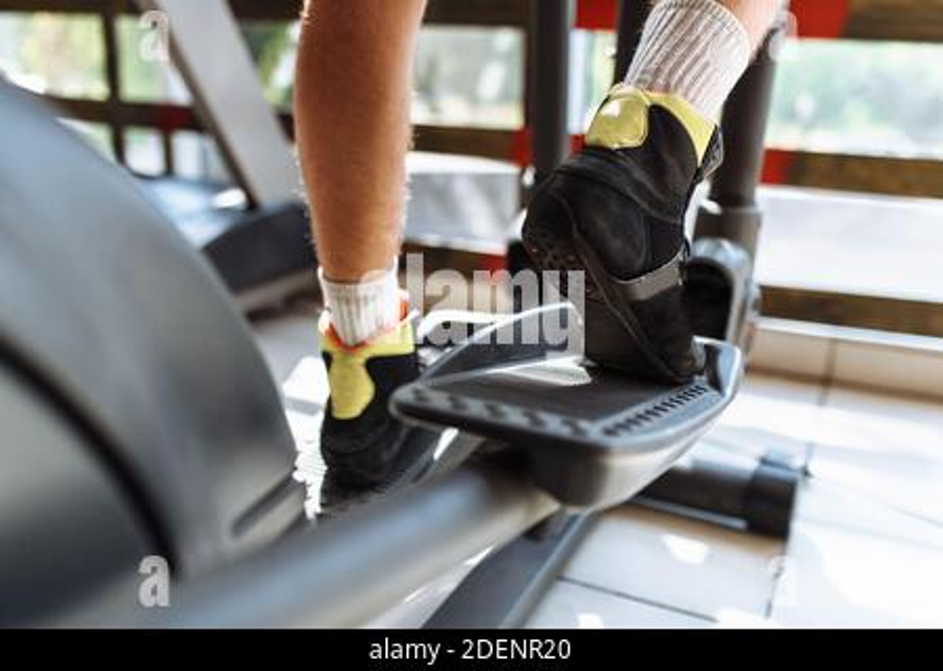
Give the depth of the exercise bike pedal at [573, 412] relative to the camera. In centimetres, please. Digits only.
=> 101.3
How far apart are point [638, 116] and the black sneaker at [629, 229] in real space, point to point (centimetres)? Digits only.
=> 8.6
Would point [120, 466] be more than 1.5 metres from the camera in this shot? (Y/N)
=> N
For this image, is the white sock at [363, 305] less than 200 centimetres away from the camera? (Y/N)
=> Y
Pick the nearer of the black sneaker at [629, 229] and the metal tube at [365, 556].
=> metal tube
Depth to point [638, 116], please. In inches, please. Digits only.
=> 41.6
